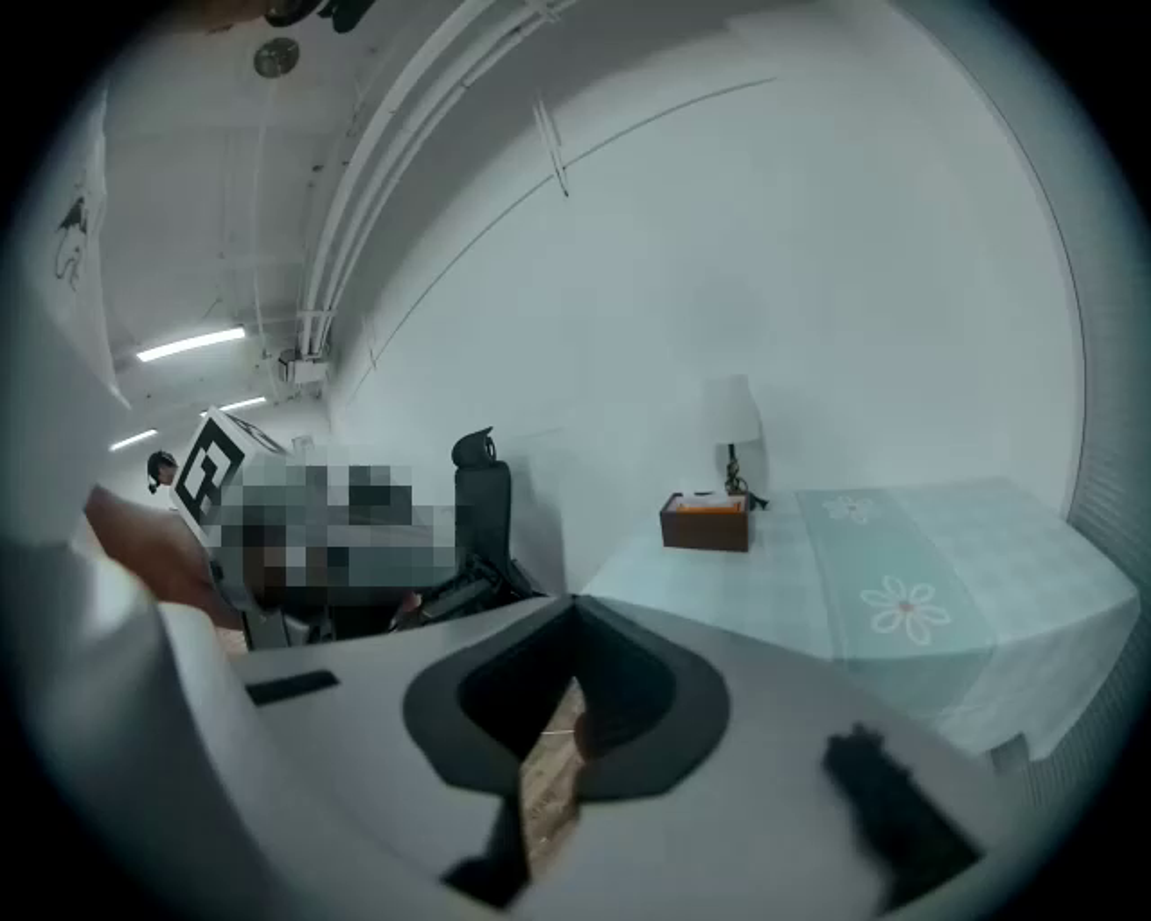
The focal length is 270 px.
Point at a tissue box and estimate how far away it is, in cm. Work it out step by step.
Pixel: (707, 520)
Opposite edges: (660, 520), (749, 520)
Apparent span = 749 - 660 = 89 px
Actual span ≈ 19.5 cm
Distance = focal length × actual span / apparent span = 270 × 19.5 / 89 = 59.2 cm
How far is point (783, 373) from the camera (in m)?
0.655
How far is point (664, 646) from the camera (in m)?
0.066
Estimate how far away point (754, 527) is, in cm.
59.9
